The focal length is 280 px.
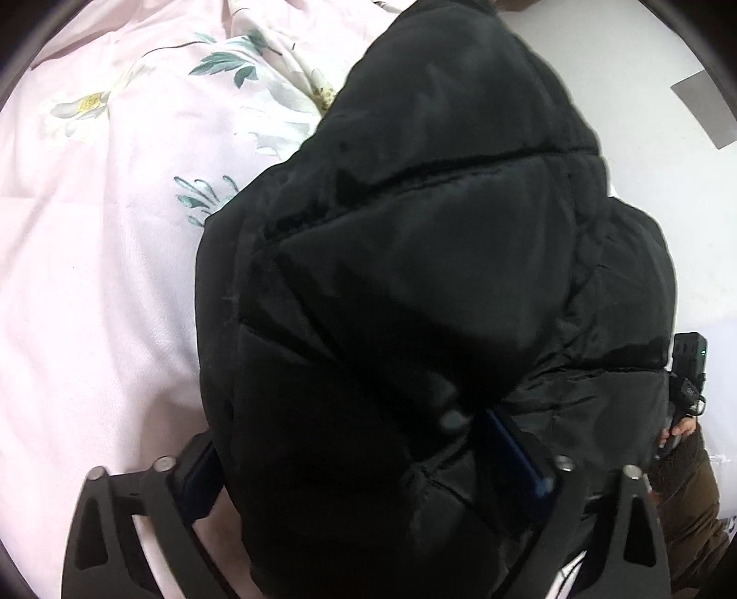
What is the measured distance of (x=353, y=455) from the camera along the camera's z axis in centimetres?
6.7

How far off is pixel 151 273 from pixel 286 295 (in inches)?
2.19

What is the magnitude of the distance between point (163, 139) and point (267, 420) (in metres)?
0.125

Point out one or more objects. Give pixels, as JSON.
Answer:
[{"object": "pink flowered bedsheet", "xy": [92, 300]}, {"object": "pale floor", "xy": [644, 92]}, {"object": "black puffer jacket", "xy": [414, 286]}]

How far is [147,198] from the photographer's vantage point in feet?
0.262

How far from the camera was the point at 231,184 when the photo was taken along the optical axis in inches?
3.86

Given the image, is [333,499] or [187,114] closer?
[333,499]

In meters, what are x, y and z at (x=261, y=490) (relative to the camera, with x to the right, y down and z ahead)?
(-0.027, 0.045, 0.062)

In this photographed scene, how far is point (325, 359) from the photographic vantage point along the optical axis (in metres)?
0.076

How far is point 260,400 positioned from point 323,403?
17 mm

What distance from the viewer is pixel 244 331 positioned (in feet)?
0.250

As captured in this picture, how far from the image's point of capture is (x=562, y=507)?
48 millimetres

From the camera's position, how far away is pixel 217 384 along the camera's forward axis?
7.7 centimetres

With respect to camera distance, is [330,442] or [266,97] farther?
[266,97]

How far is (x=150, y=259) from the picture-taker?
0.079 meters

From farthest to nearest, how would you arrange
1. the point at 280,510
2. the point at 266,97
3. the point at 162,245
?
1. the point at 266,97
2. the point at 162,245
3. the point at 280,510

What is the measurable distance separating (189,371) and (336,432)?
5.6 cm

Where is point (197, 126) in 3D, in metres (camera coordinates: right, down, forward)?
(-0.077, -0.089, 0.090)
